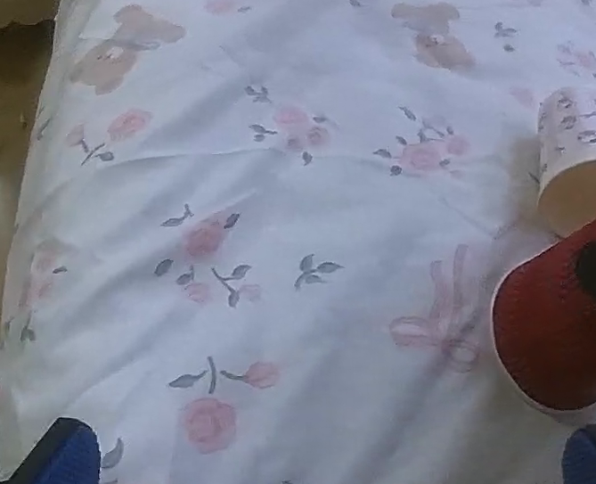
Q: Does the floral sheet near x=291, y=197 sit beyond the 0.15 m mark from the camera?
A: yep
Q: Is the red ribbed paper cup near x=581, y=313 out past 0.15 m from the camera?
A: yep
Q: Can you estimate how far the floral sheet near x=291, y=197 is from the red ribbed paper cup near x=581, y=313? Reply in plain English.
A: The distance from the red ribbed paper cup near x=581, y=313 to the floral sheet near x=291, y=197 is 0.143 m.
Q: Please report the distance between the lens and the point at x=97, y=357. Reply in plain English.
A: Seen from the camera, the point at x=97, y=357 lies at a depth of 0.197 m.
